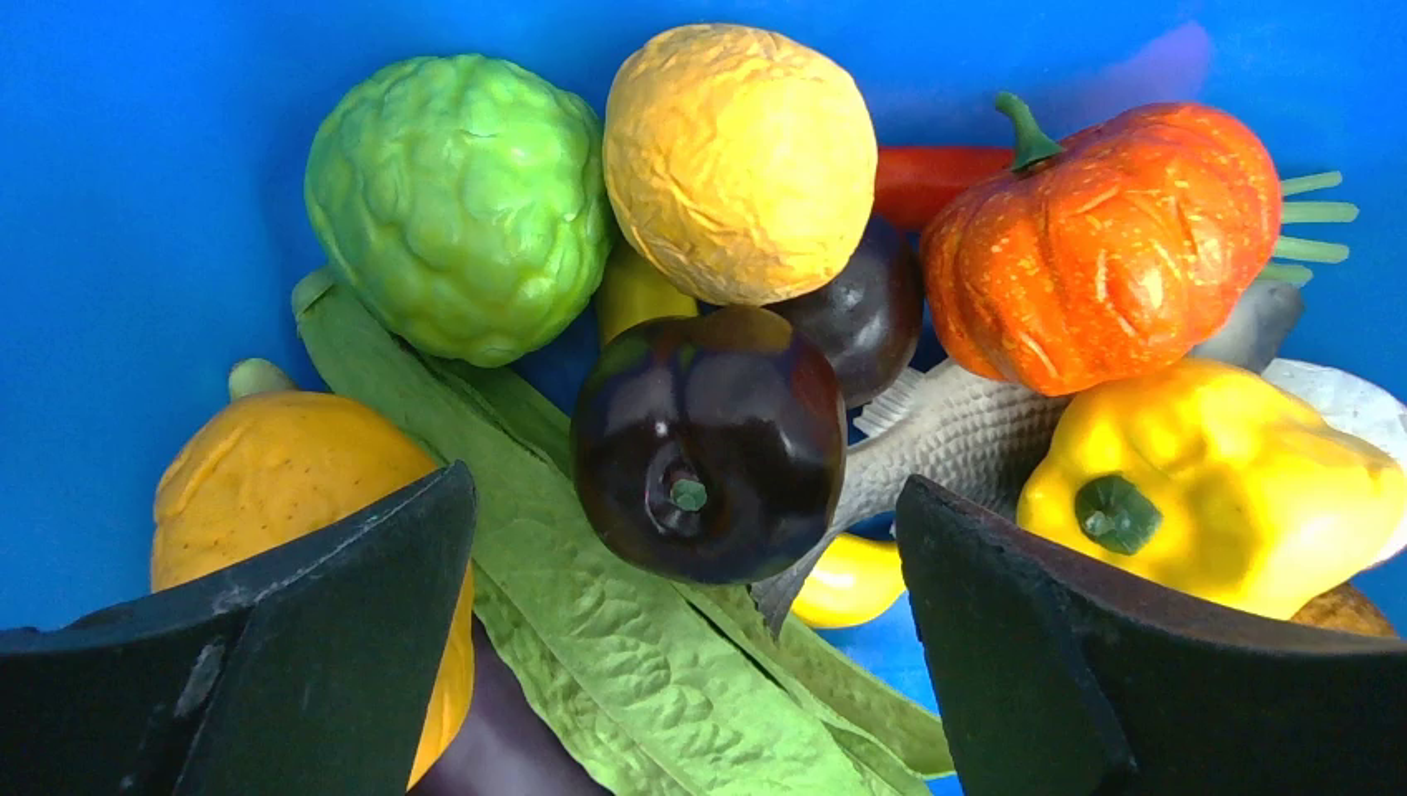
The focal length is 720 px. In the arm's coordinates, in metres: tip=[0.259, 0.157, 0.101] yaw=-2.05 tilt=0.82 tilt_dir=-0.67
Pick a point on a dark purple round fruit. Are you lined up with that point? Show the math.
Dark purple round fruit: at (710, 410)
Spot straight below the gripper: (681, 495)
Offset right in the image ~ 0.005 m
Offset up in the image ~ 0.018 m
Image right, in the arm's axes = (cos(yaw), sin(yaw)) = (cos(-2.05), sin(-2.05)) = (-0.461, -0.887)
Image up, in the arm's axes = (-sin(yaw), cos(yaw)) = (0.887, -0.461)
Move = offset right * image right + offset up * image up = 0.005 * (-0.461, -0.887) + 0.018 * (0.887, -0.461) = (0.014, -0.013) m
New position = tip + move = (0.259, 0.157) + (0.014, -0.013) = (0.273, 0.144) m
Length of the move = sqrt(0.014**2 + (-0.013)**2) = 0.019 m
Lined up (within 0.02 m)? 0.019 < 0.02, so yes
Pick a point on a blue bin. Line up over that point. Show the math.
Blue bin: at (218, 116)
Spot straight below the gripper: (681, 495)
Offset right in the image ~ -0.100 m
Offset up in the image ~ 0.083 m
Image right, in the arm's axes = (cos(yaw), sin(yaw)) = (cos(-2.05), sin(-2.05)) = (-0.461, -0.887)
Image up, in the arm's axes = (-sin(yaw), cos(yaw)) = (0.887, -0.461)
Move = offset right * image right + offset up * image up = -0.100 * (-0.461, -0.887) + 0.083 * (0.887, -0.461) = (0.120, 0.050) m
New position = tip + move = (0.259, 0.157) + (0.120, 0.050) = (0.379, 0.207) m
Length of the move = sqrt(0.120**2 + 0.050**2) = 0.130 m
Lined up to begin with (within 0.02 m)? 0.130 >= 0.02, so no
